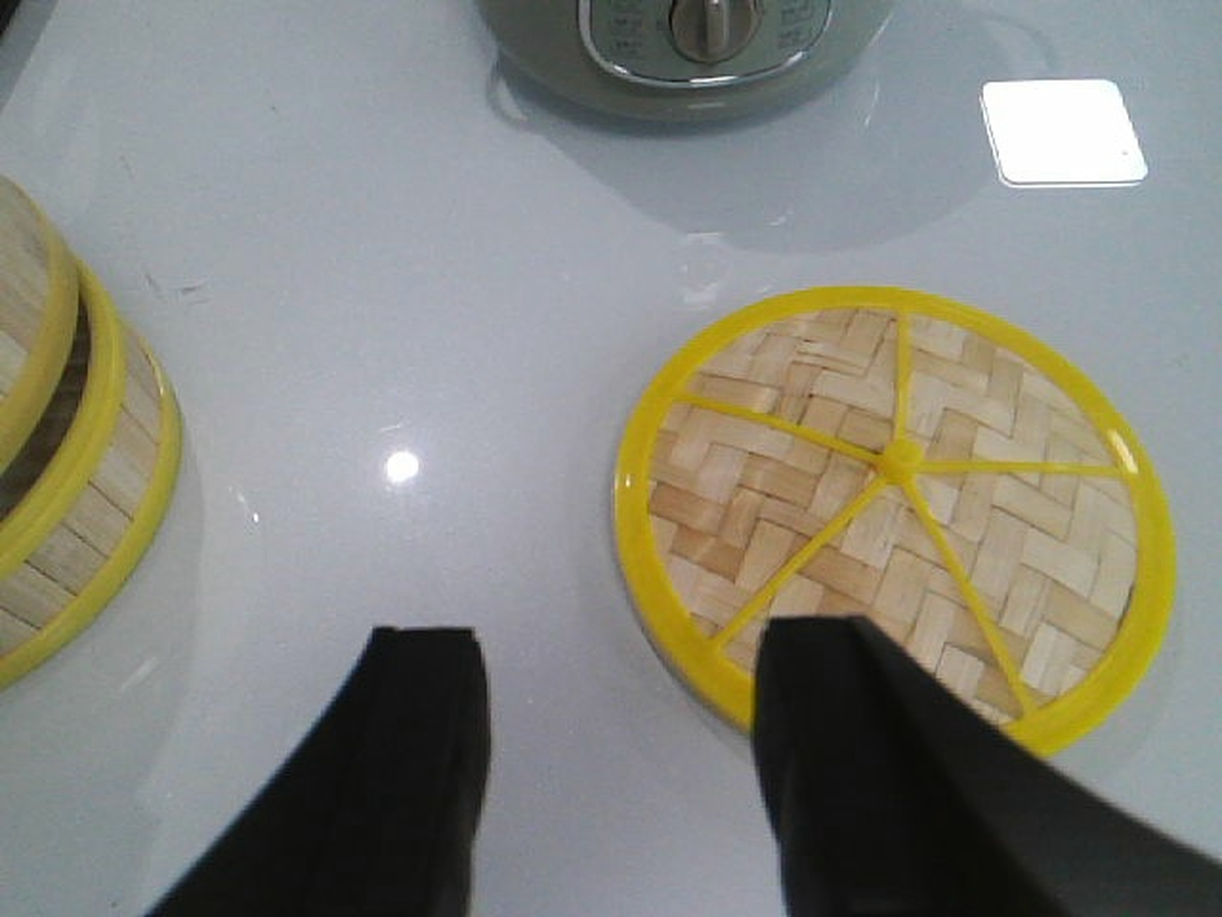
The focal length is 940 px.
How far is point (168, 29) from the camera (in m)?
0.588
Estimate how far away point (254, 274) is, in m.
0.484
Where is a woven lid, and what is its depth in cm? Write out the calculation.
Position in the image: (854, 449)
Edge pixels: (617, 489), (1171, 538)
Apparent span = √((1171 − 617)² + (538 − 489)²) = 556 px
Physical span ≈ 21.9 cm
Depth = focal length × physical span ÷ apparent span = 940 × 21.9 ÷ 556 = 37.0 cm
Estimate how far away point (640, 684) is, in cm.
36.9
